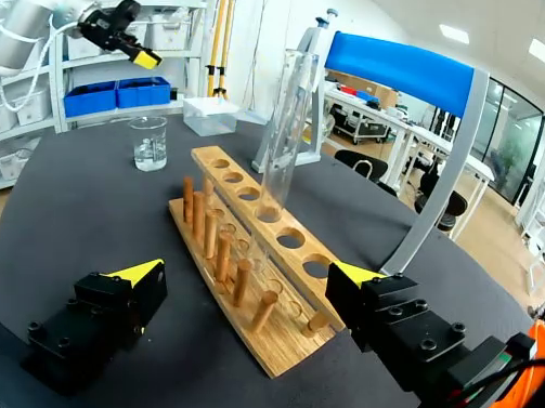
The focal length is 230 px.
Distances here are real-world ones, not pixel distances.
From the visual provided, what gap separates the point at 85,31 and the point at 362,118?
10.710 ft

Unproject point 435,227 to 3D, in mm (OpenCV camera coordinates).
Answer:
(319, 54, 363)

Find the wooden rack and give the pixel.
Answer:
[255,270]

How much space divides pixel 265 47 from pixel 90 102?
2036 mm

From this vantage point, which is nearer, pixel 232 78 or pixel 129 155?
pixel 129 155

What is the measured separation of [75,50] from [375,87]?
10.815 feet

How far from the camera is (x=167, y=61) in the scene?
5.643 ft

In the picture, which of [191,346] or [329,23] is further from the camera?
[329,23]

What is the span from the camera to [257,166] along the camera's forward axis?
40.8 centimetres

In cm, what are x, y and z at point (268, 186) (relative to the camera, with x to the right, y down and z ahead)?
(-0.3, -1.3, 16.9)

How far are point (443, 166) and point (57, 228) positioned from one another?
3312mm

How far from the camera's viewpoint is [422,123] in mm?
4523

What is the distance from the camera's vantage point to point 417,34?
11.363 ft

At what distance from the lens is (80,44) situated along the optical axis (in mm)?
798

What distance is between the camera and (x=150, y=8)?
1.05 m

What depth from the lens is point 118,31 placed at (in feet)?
0.85

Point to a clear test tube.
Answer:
(282, 137)

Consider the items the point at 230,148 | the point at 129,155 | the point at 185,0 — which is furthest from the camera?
the point at 185,0

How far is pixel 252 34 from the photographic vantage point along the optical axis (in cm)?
202.8

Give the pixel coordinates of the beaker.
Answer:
(148, 142)
